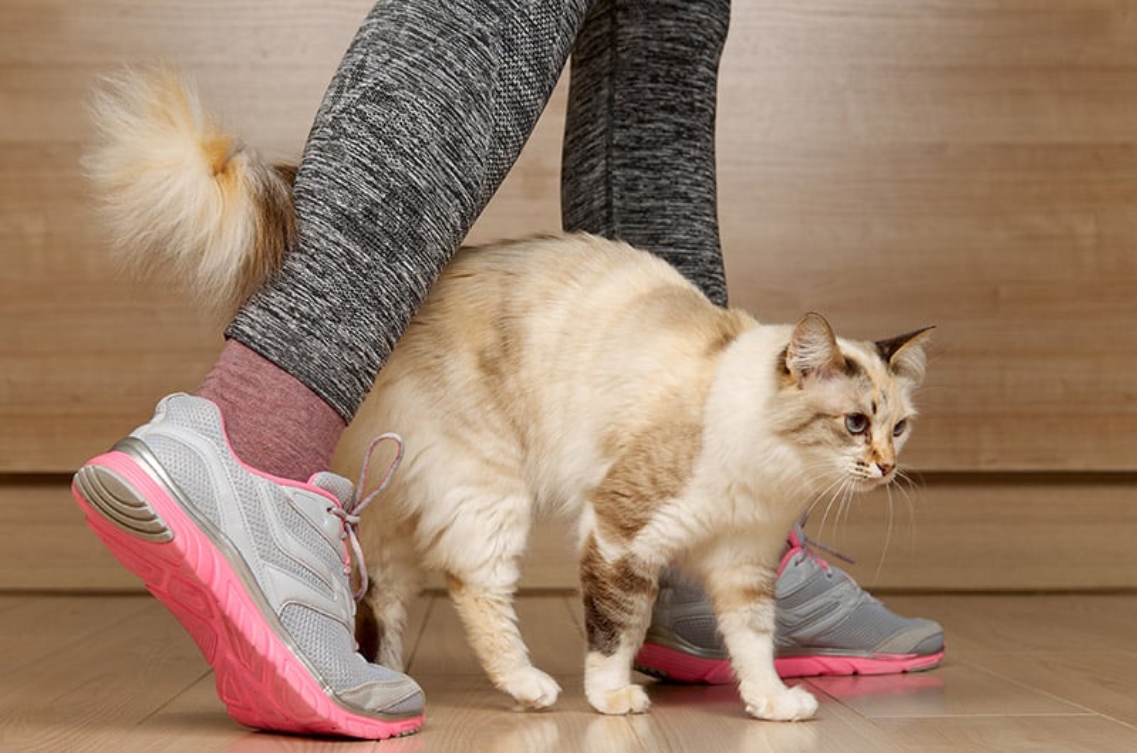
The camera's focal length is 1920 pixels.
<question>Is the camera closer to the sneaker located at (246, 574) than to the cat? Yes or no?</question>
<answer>Yes</answer>
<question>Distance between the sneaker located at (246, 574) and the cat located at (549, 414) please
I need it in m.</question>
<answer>0.30 m</answer>
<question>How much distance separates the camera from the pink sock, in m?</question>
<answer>1.17 m</answer>
